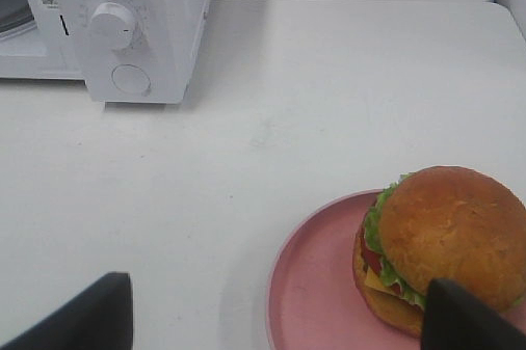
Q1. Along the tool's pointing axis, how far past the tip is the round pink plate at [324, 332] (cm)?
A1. 20.3 cm

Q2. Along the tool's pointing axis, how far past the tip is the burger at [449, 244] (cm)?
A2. 17.2 cm

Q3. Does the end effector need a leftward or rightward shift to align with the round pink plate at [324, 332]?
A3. right

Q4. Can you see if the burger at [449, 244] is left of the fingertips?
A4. no

